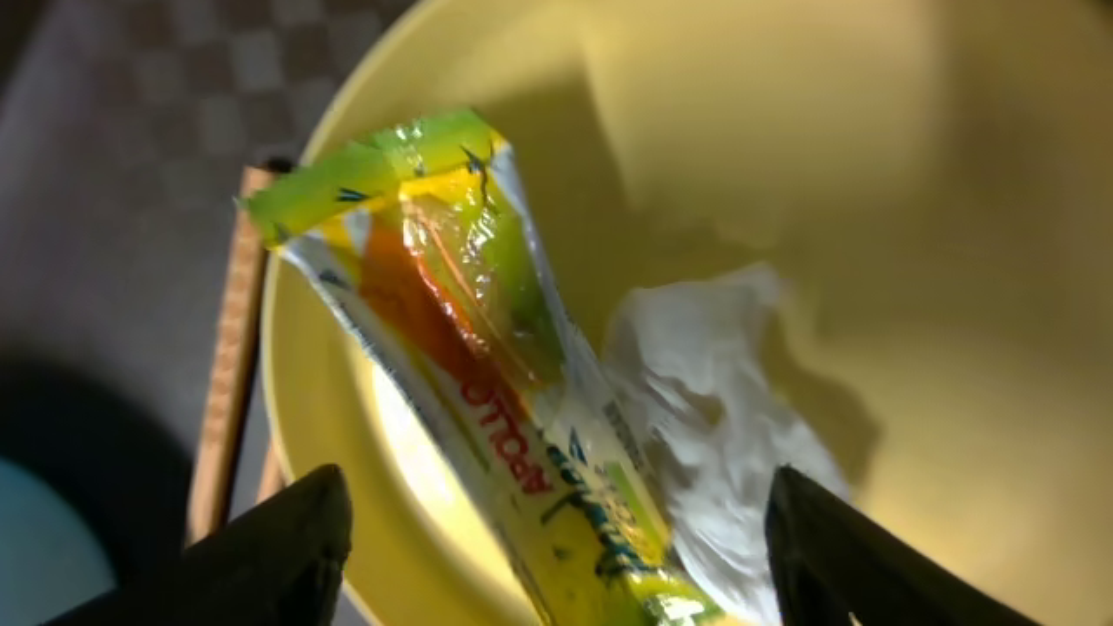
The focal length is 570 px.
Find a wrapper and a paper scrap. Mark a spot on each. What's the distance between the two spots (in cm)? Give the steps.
Wrapper: pixel (461, 331), depth: about 11.4 cm
Paper scrap: pixel (713, 392), depth: about 11.1 cm
Offset in the image plane: about 5.1 cm
Depth offset = 11.4 - 11.1 = 0.3 cm
Total distance = sqrt(offset in the image plane^2 + depth offset^2) = sqrt(5.1^2 + 0.3^2) = 5.1 cm
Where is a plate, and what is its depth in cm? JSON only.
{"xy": [783, 139], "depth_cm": 11.3}
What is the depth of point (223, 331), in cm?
13.9
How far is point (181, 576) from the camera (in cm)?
6.0
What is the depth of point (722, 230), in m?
0.121
